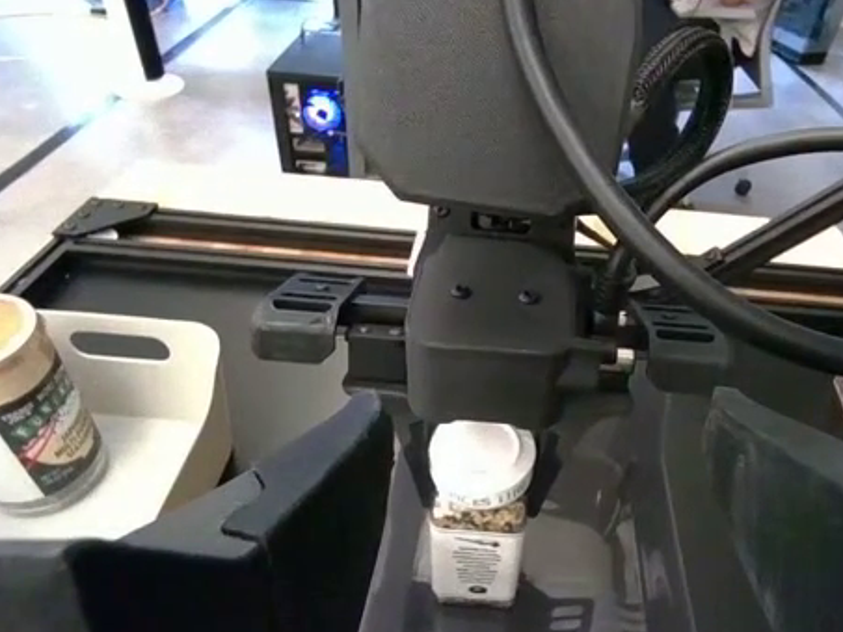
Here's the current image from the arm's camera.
<question>For alignment with the white-lidded jar at x=479, y=452, is a left correction of the hand required?
[A] Yes
[B] No</question>
<answer>A</answer>
<question>Range to the white-lidded jar at x=479, y=452?
[A] 256 mm
[B] 502 mm
[C] 1921 mm
[D] 982 mm</question>
<answer>A</answer>
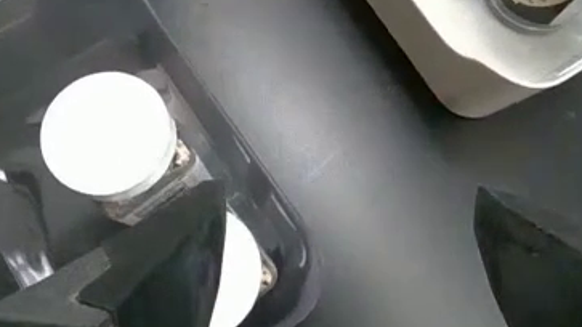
<question>For alignment with the lid at x=108, y=122, is a left correction of the hand required?
[A] No
[B] Yes</question>
<answer>B</answer>
<question>Range to the lid at x=108, y=122?
[A] 183 mm
[B] 98 mm</question>
<answer>A</answer>
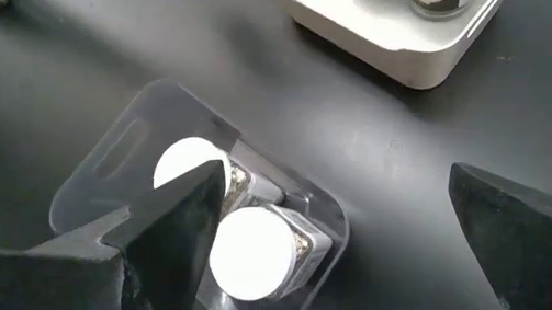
<question>For alignment with the lid at x=252, y=251, is a left correction of the hand required?
[A] Yes
[B] No</question>
<answer>A</answer>
<question>Range to the lid at x=252, y=251?
[A] 181 mm
[B] 105 mm</question>
<answer>A</answer>
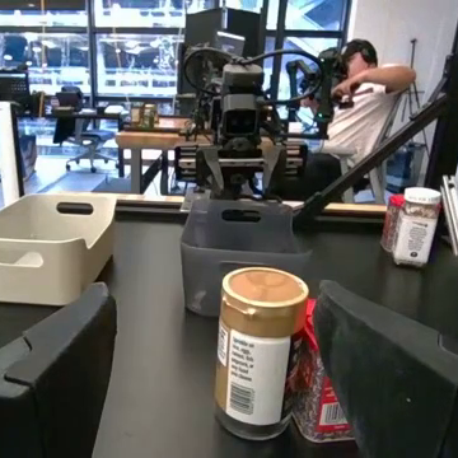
<question>For alignment with the brown cork-topped jar at x=263, y=291, is a left correction of the hand required?
[A] Yes
[B] No</question>
<answer>B</answer>
<question>Range to the white tray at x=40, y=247?
[A] 463 mm
[B] 724 mm
[C] 296 mm</question>
<answer>A</answer>
